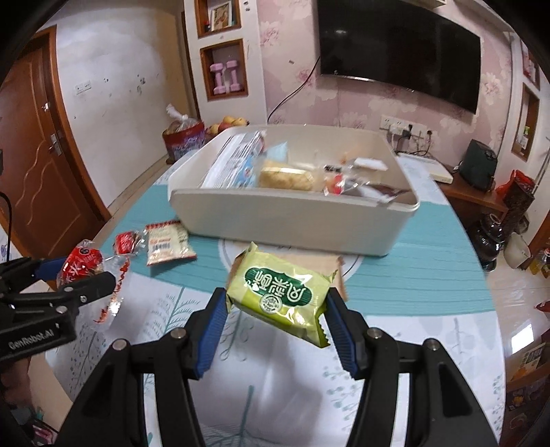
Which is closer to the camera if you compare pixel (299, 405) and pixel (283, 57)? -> pixel (299, 405)
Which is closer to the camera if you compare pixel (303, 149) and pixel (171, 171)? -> pixel (303, 149)
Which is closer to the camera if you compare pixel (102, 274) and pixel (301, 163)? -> pixel (102, 274)
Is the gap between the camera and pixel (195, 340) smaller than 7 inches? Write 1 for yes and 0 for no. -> 1
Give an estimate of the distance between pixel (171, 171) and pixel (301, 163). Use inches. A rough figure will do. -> 13
